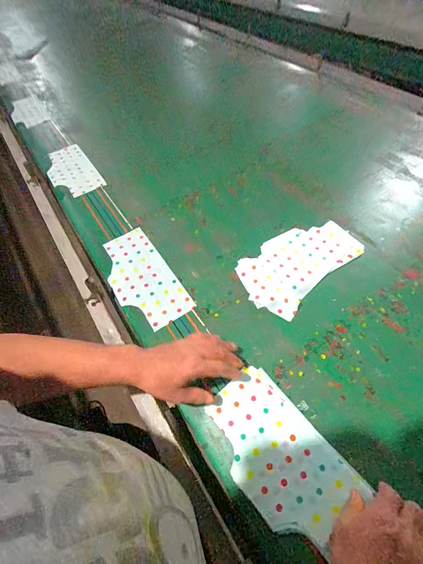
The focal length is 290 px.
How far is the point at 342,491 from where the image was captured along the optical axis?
1.383 feet

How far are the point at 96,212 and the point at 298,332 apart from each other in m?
0.70

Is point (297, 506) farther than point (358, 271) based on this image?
No

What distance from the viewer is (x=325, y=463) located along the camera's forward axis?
1.452 feet

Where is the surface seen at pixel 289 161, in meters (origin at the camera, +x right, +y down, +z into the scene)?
(0.233, -0.361, 0.854)

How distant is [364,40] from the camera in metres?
1.49

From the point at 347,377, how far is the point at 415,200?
58.0 cm

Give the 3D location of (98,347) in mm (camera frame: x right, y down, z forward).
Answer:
(-171, 98, 432)

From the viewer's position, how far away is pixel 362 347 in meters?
0.55

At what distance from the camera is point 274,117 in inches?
45.43

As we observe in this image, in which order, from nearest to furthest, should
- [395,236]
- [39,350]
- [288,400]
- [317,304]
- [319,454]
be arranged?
[39,350] < [319,454] < [288,400] < [317,304] < [395,236]

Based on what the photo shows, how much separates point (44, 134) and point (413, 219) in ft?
4.43

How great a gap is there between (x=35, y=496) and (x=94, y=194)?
0.81 metres

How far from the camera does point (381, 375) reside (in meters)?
0.52

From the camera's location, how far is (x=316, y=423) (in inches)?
19.00

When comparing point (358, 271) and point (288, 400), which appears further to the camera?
point (358, 271)

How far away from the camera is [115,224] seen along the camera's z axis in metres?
0.87

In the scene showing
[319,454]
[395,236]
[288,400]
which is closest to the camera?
[319,454]

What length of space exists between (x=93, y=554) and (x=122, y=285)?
19.68 inches

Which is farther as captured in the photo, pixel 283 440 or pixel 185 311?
pixel 185 311

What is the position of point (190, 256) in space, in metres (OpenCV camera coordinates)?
(-0.052, -0.064, 0.707)

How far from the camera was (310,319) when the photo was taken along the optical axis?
22.99 inches

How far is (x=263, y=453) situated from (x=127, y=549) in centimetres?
26.1
